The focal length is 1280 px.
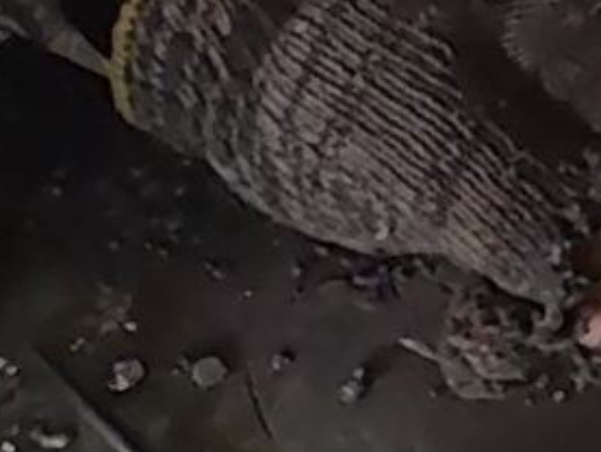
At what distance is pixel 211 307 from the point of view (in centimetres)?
33.9

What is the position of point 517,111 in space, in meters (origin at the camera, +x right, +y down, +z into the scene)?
(0.045, -0.023, 0.263)

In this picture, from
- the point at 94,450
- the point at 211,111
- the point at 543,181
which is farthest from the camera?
the point at 94,450

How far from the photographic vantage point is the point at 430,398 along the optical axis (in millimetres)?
333

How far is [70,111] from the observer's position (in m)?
0.352

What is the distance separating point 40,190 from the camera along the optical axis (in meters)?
0.346

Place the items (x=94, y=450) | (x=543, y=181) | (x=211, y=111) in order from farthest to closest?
1. (x=94, y=450)
2. (x=211, y=111)
3. (x=543, y=181)

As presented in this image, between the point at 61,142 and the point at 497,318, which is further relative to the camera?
the point at 61,142

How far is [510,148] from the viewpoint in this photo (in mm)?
256

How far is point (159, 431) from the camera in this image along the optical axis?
0.330 metres

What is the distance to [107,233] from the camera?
345mm

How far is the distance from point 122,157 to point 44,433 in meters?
0.077

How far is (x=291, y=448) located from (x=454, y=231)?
96mm

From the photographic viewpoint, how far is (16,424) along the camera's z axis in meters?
0.329

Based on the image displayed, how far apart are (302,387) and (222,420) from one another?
2.3 cm

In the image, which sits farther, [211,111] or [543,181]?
[211,111]

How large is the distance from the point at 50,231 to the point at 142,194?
0.026 metres

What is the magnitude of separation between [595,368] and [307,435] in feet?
0.267

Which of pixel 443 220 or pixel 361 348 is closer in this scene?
pixel 443 220

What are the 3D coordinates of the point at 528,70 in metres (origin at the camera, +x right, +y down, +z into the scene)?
(0.048, -0.032, 0.267)

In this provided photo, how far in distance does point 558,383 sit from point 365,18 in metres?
0.119

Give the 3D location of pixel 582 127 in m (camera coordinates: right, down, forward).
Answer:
(0.057, -0.020, 0.260)

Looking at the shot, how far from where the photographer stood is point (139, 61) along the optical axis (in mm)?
303
